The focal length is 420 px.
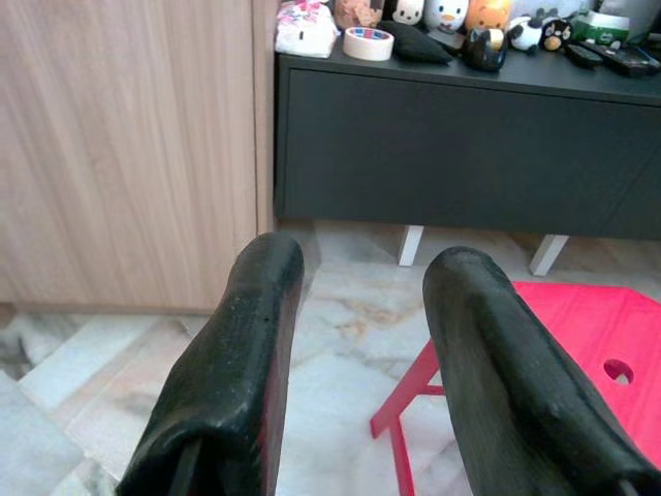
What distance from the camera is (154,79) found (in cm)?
56.9

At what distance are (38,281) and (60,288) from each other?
0.040m

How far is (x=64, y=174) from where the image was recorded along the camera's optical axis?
0.664 metres

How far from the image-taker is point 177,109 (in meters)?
0.599

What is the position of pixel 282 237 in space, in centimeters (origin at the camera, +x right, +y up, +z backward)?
(-1.3, 0.2, -10.4)

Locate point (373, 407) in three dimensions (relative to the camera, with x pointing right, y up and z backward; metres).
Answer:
(0.084, -0.339, -0.866)

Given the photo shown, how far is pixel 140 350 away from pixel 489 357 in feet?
3.201

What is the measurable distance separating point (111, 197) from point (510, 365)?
756mm

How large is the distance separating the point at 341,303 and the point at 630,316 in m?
0.667

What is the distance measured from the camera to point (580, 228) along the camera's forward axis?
1.009 metres

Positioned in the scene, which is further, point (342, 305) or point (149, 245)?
point (342, 305)

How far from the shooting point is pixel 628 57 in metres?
0.941

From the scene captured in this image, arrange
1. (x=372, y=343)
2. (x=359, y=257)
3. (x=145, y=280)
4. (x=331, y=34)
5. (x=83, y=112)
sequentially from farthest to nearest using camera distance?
1. (x=359, y=257)
2. (x=372, y=343)
3. (x=145, y=280)
4. (x=331, y=34)
5. (x=83, y=112)

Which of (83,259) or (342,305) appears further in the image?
(342,305)

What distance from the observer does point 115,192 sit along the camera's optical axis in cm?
69.2

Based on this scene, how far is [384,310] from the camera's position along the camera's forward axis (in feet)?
3.525

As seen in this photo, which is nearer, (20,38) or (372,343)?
(20,38)

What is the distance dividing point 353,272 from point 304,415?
17.44 inches

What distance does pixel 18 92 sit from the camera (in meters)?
0.575

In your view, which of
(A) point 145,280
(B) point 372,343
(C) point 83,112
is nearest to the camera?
(C) point 83,112

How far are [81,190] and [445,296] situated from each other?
74.6cm

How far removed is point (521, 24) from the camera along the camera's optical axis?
3.104 feet

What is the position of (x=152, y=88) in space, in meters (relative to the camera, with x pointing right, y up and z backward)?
(-0.251, 0.217, -0.578)
